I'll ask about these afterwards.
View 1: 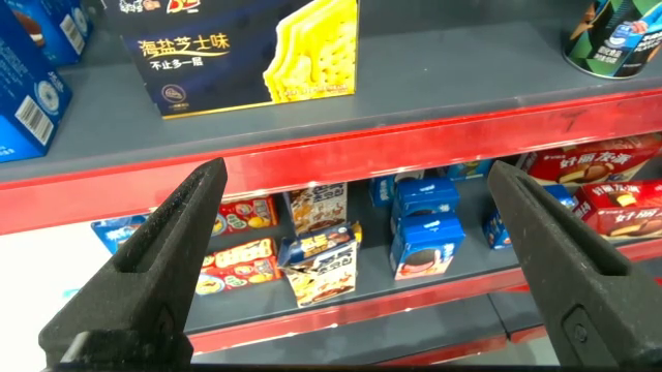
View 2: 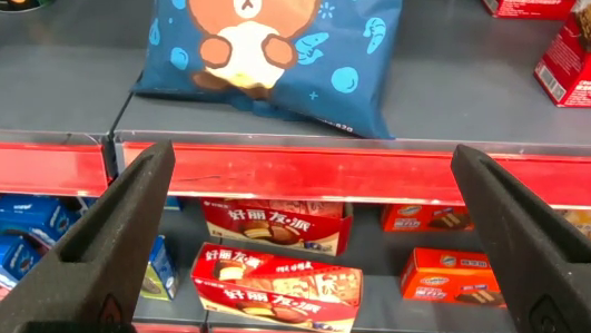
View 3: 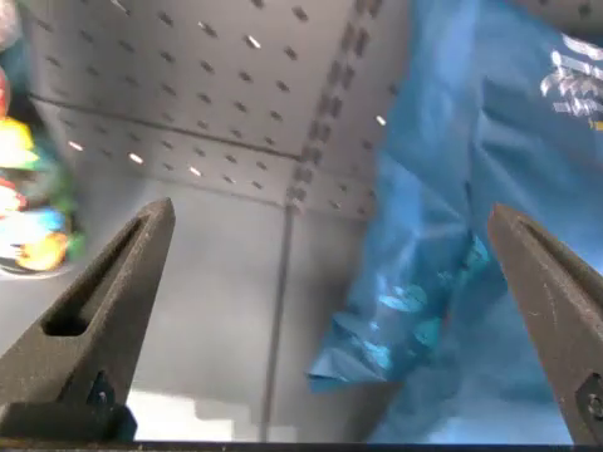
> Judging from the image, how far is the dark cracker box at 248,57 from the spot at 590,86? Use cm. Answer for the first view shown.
29.0 centimeters.
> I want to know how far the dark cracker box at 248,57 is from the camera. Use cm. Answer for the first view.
24.8 centimeters.
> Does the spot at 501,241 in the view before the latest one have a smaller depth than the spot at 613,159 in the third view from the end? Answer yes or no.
Yes.
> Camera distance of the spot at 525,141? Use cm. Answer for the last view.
16.4 centimeters.
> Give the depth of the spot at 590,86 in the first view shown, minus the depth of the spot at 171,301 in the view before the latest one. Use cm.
-28.8 centimeters.
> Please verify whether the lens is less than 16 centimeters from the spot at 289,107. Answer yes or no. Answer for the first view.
No.
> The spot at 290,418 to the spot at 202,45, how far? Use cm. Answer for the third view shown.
23.7 centimeters.
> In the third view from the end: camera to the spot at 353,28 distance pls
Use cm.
24.2 centimeters.
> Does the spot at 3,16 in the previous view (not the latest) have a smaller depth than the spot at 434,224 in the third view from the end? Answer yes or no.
Yes.
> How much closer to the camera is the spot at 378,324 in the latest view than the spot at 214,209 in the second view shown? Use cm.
36.6 centimeters.
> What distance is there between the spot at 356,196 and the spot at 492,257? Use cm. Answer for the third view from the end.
28.2 centimeters.
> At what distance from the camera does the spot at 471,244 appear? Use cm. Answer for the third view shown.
18.3 centimeters.
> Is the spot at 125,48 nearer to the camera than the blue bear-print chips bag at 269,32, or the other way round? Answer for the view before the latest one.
The blue bear-print chips bag at 269,32.
